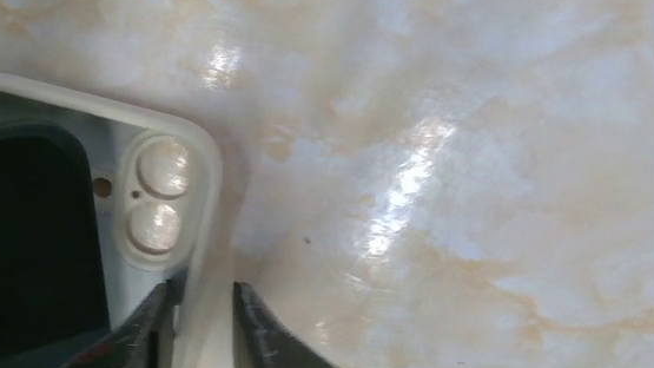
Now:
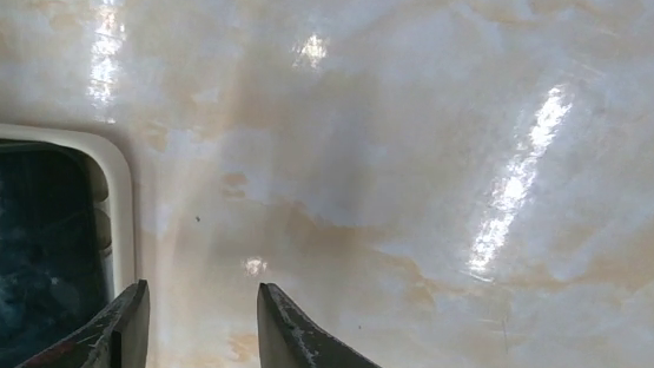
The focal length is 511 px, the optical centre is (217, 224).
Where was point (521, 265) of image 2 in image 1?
[636, 312]
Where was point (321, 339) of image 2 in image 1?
on the gripper
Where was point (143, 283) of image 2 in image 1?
moved
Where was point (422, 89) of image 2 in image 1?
[585, 128]
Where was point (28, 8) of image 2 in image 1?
out of view
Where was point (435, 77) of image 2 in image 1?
[601, 118]
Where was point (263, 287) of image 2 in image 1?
on the gripper
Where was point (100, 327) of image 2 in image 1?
on the gripper
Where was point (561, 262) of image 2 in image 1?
out of view
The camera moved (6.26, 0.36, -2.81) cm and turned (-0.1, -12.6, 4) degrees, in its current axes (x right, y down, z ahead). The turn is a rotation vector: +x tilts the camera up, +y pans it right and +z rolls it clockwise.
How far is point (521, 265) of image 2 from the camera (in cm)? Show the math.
Match in image 1: (636, 312)
Lens distortion: too large to triangulate
Depth by eye ≈ 14.0 cm
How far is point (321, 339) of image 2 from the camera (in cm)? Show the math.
Match in image 1: it moves with the camera, so can't triangulate
Depth by eye ≈ 10.0 cm
